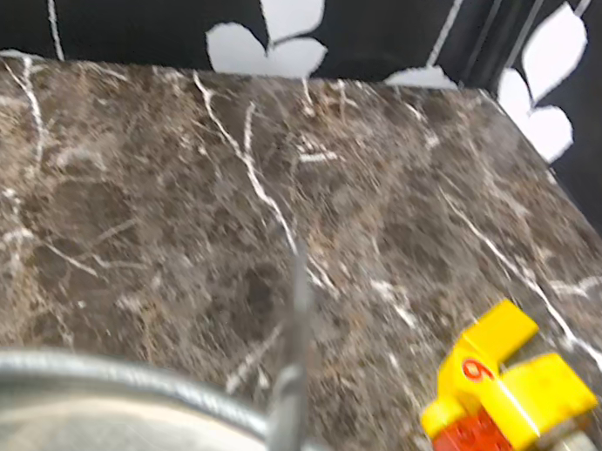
**Let me know the depth of the spot at pixel x=24, y=84. Answer in centimetres. Digits only.**
51.5

**How far away from the viewer does the spot at pixel x=130, y=54 sit in centimetres? Digits only.**
62.8

**What distance separates the spot at pixel x=7, y=375 from the camera in centimetres? Digits only.**
14.7

**Find the distance between the spot at pixel x=80, y=102 and the camera. Answer in centimetres. Digits only.**
51.6

**Estimate, in the real 3D scene, the distance from the spot at pixel x=98, y=2 to the spot at pixel x=130, y=54. Answer in centimetres. Digits only.**
6.1

**Give the 3D distance separating the spot at pixel x=80, y=102 and the spot at pixel x=117, y=445. Answer in centimetres. Digits only.**
41.2

